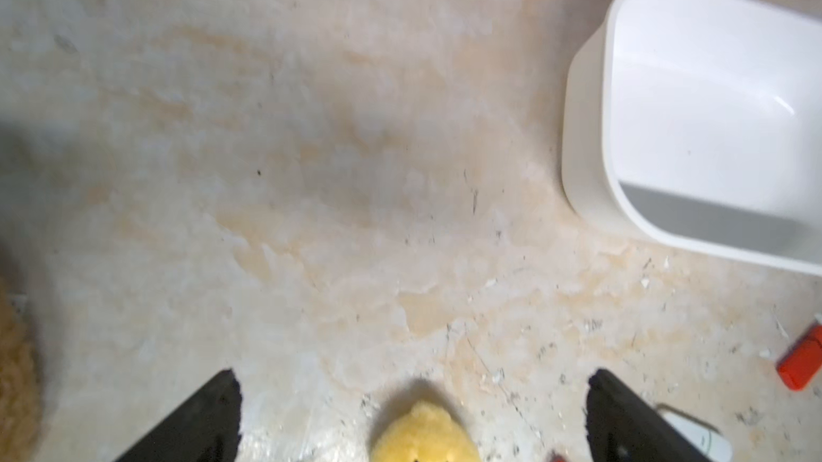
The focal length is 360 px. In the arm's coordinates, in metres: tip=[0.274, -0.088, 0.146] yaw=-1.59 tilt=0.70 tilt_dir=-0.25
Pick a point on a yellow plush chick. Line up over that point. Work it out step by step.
Yellow plush chick: at (424, 460)
Going straight down, the gripper lands at: (386, 316)
Error right in the picture ≈ 0.019 m
Error up in the picture ≈ -0.066 m
Picture right, in the arm's axes = (cos(yaw), sin(yaw)) = (cos(-1.59), sin(-1.59)) = (-0.019, -1.000)
Picture up, in the arm's axes = (-sin(yaw), cos(yaw)) = (1.000, -0.019)
Move = error right × picture right + error up × picture up = 0.019 × (-0.019, -1.000) + (-0.066) × (1.000, -0.019) = (-0.066, -0.018) m
New position = tip + move = (0.274, -0.088) + (-0.066, -0.018) = (0.208, -0.106) m
Distance to move = √((-0.066)² + (-0.018)²) = 0.068 m
Lined up already (within 0.02 m)? 0.068 ≥ 0.02, so no
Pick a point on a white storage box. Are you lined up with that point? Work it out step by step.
White storage box: at (746, 139)
Going straight down, the gripper lands at: (386, 316)
Error right in the picture ≈ 0.291 m
Error up in the picture ≈ 0.123 m
Picture right, in the arm's axes = (cos(yaw), sin(yaw)) = (cos(-1.59), sin(-1.59)) = (-0.019, -1.000)
Picture up, in the arm's axes = (-sin(yaw), cos(yaw)) = (1.000, -0.019)
Move = error right × picture right + error up × picture up = 0.291 × (-0.019, -1.000) + 0.123 × (1.000, -0.019) = (0.117, -0.293) m
New position = tip + move = (0.274, -0.088) + (0.117, -0.293) = (0.391, -0.381) m
Distance to move = √(0.117² + (-0.293)²) = 0.315 m
Lined up (within 0.02 m)? 0.315 ≥ 0.02, so no
